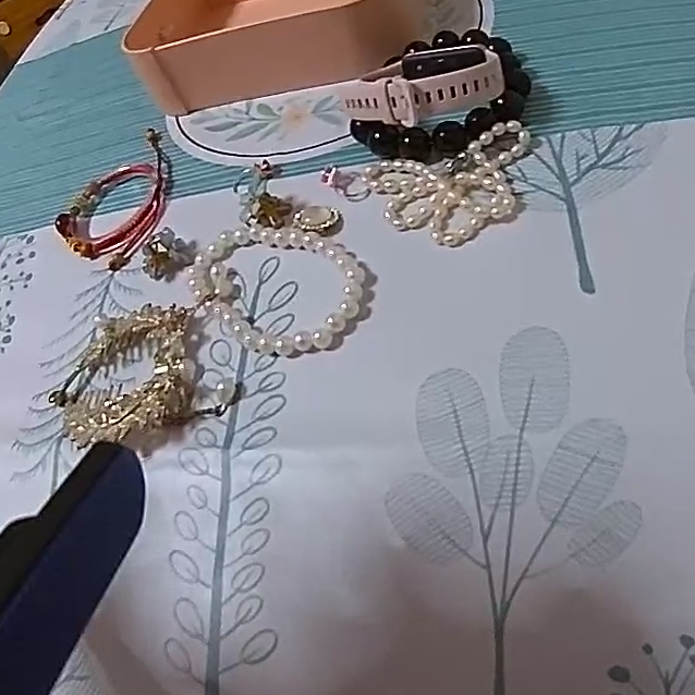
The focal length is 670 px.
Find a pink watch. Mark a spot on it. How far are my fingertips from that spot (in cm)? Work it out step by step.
Where the fingertips would meet: at (432, 436), depth ≈ 12.9 cm
Pink watch: at (427, 84), depth ≈ 26.0 cm
Ahead = object depth - fingertip depth = 26.0 - 12.9 = 13.1 cm
Right of the fingertips ≈ -0.1 cm
Down from the fingertips ≈ -10.4 cm
Straight-line distance = √(ahead² + right² + down²) = √(13.1² + (-0.1)² + (-10.4)²) = 16.7 cm
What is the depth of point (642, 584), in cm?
16.3
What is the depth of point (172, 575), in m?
0.20
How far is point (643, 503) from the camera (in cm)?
17.8
